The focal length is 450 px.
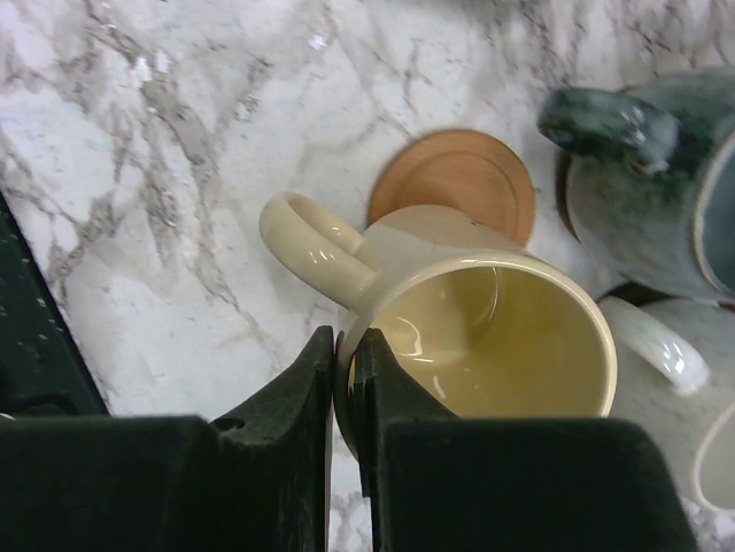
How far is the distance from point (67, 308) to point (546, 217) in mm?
251

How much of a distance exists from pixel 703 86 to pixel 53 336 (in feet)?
0.994

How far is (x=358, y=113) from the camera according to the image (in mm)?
214

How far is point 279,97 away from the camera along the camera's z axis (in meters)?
0.206

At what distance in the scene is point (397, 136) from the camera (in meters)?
0.220

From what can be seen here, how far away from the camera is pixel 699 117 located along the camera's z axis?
0.158 metres

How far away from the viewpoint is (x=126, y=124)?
199 millimetres

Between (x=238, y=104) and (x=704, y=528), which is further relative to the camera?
(x=704, y=528)

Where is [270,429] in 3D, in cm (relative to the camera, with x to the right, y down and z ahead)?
(-1.5, 2.3, 6.9)

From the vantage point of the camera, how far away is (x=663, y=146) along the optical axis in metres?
0.158

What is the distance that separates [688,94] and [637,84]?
2.92 inches

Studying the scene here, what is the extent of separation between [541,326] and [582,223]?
3.09 inches

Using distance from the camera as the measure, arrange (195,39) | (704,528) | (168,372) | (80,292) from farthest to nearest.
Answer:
(704,528), (168,372), (80,292), (195,39)

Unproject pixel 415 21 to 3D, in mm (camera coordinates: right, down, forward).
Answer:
(21, -117, 205)

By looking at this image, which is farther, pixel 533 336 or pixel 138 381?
pixel 138 381

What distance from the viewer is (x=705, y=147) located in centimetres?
15.3

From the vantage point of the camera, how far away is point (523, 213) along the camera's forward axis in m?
0.238
